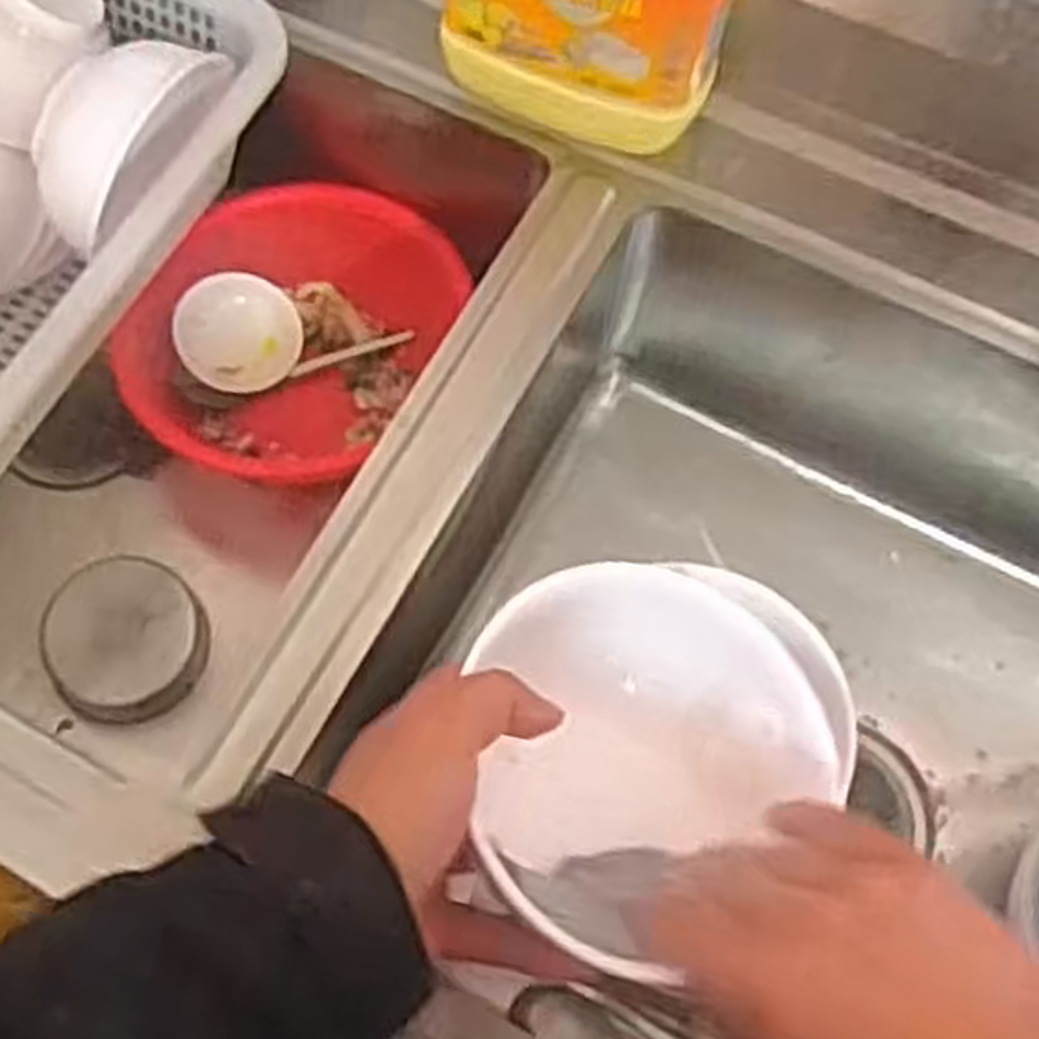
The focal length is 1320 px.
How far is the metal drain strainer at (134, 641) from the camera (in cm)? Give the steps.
Endpoints: (36, 640), (212, 640)
Actual size ≈ 10.7 cm
Apparent size = 212 − 36 = 176 px
Distance from the camera = focal length × actual size / apparent size = 1320 × 10.7 / 176 = 80.2 cm
